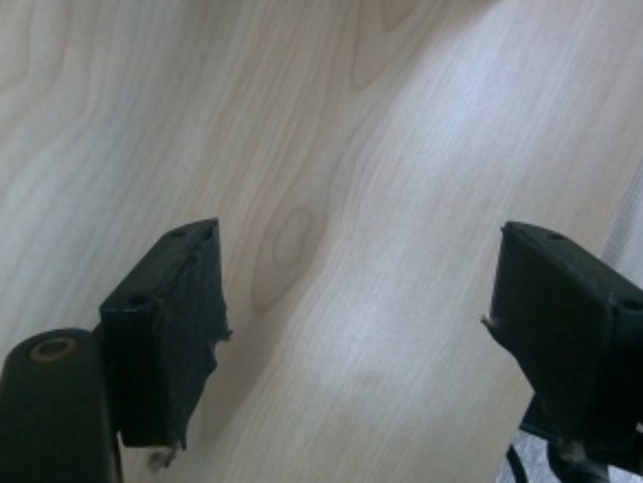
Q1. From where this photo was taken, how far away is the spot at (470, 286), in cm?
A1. 20.0 cm

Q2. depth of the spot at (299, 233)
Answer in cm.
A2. 19.2 cm

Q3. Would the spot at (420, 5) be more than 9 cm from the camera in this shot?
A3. yes

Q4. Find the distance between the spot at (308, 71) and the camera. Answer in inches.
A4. 7.5 in

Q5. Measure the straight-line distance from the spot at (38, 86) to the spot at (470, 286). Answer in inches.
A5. 7.4 in

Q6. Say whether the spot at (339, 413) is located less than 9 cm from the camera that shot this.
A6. no

